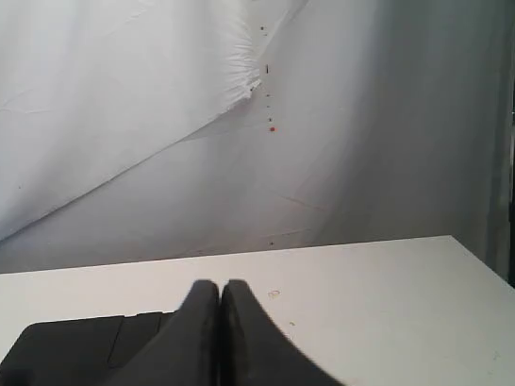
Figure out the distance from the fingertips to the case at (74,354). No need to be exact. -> Measured at the fingertips, my distance to the case at (74,354) is 14 in.
